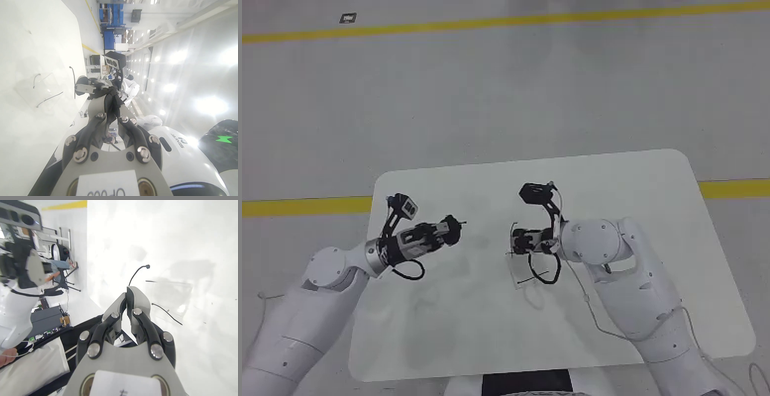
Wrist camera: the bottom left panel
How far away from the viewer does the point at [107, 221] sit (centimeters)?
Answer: The camera sees the point at [107, 221] at a depth of 31.2 centimetres.
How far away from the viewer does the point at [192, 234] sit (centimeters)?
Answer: The camera sees the point at [192, 234] at a depth of 16.5 centimetres.
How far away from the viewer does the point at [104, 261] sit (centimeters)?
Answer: The camera sees the point at [104, 261] at a depth of 37.2 centimetres.
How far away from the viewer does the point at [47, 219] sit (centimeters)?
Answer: The camera sees the point at [47, 219] at a depth of 279.7 centimetres.
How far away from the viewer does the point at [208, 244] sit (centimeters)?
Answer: The camera sees the point at [208, 244] at a depth of 15.2 centimetres.
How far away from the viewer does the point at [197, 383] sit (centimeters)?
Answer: The camera sees the point at [197, 383] at a depth of 21.2 centimetres.
